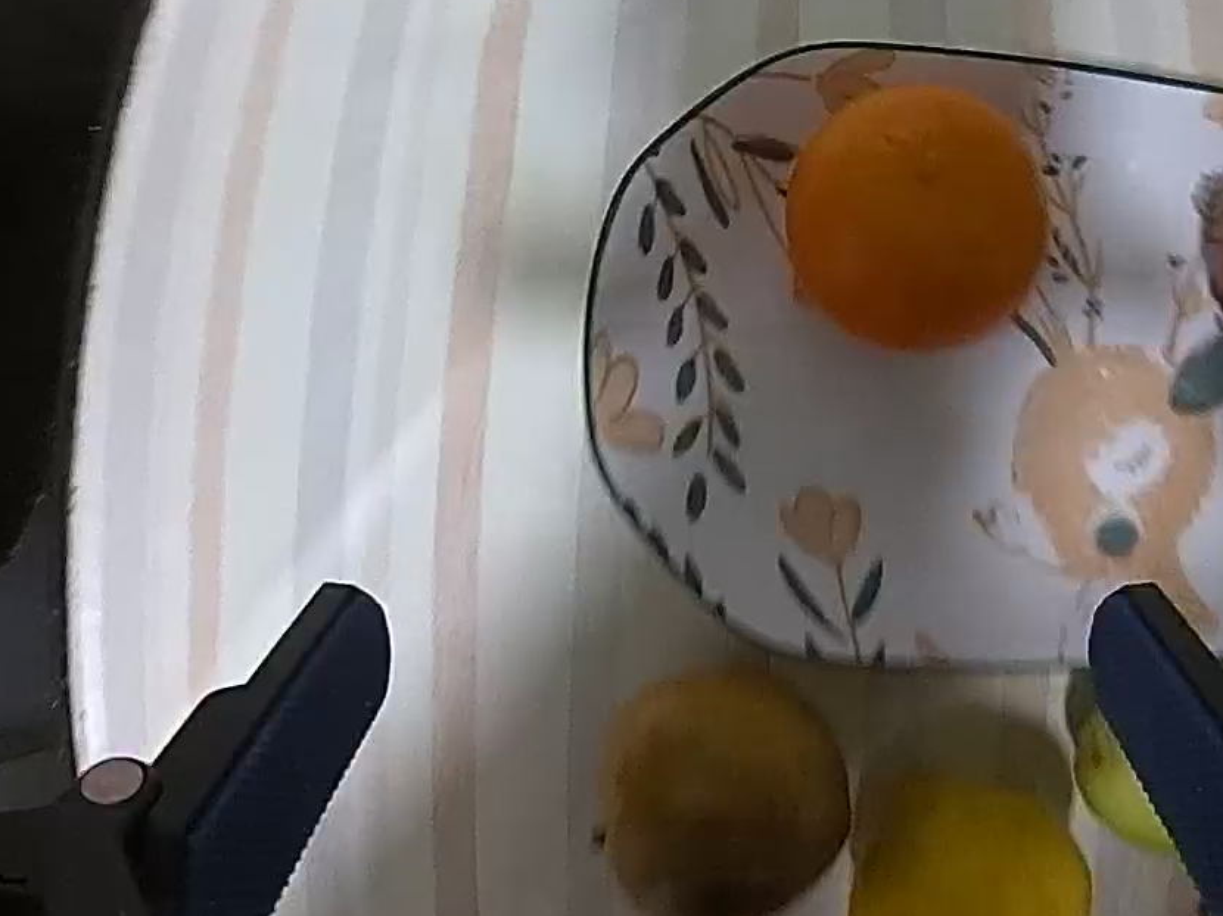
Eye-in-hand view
Question: Quick check: is the orange near (912, 205) more than 8 cm wide? (yes/no)
Answer: no

Question: In which horizontal direction must the orange near (912, 205) be translated to be centred in the frame?
Answer: left

Question: Ignoring horizontal offset, is the patterned plate near (862, 504) down or up from the orange near (912, 205) in the frame?
Answer: down

Question: Which horizontal direction should the patterned plate near (862, 504) be moved so that it is in the centre of the image, not off to one side?
Answer: left

